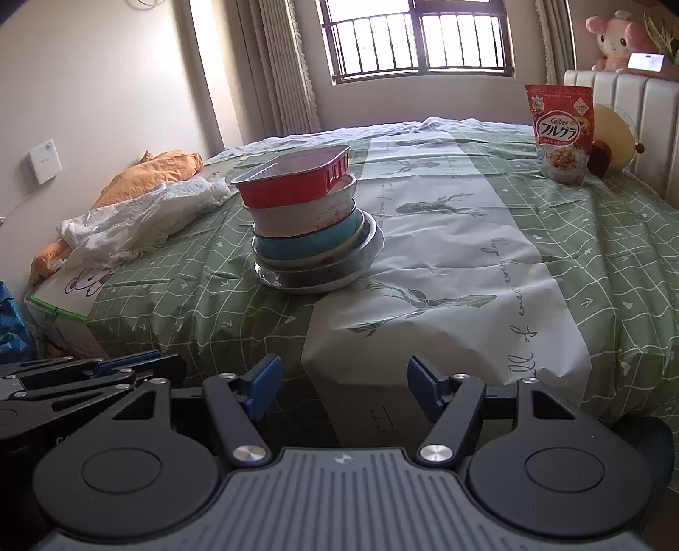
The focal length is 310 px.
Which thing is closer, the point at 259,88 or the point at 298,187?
the point at 298,187

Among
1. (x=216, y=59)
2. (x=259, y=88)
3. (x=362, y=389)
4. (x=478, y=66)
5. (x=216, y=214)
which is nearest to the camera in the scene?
(x=362, y=389)

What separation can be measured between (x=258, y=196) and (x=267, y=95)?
2424 mm

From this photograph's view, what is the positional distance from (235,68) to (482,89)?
6.157 ft

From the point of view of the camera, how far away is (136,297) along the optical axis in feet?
1.556

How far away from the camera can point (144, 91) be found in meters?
1.198

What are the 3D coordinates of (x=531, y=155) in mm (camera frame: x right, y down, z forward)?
(568, -395, 775)

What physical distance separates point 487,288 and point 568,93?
600 millimetres

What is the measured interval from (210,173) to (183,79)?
3.105ft

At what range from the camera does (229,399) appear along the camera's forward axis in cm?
7.8

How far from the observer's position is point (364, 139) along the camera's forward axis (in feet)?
3.856

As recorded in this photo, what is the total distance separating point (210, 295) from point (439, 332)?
325mm

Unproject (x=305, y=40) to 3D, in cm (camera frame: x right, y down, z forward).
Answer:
(-29.4, -194.2, 194.3)

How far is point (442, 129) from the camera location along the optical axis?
46.90 inches

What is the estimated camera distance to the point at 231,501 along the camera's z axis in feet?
0.141

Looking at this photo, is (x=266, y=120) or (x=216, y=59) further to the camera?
(x=266, y=120)

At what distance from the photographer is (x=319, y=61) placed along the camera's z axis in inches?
80.14

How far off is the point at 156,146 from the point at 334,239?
61.58 inches

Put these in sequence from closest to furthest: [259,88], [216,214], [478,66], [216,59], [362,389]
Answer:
[362,389], [216,214], [216,59], [478,66], [259,88]

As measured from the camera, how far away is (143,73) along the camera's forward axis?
45.37 inches

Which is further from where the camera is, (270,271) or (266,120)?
(266,120)

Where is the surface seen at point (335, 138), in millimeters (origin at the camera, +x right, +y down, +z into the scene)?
(-35, -651, 1297)

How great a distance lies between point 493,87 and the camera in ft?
5.887
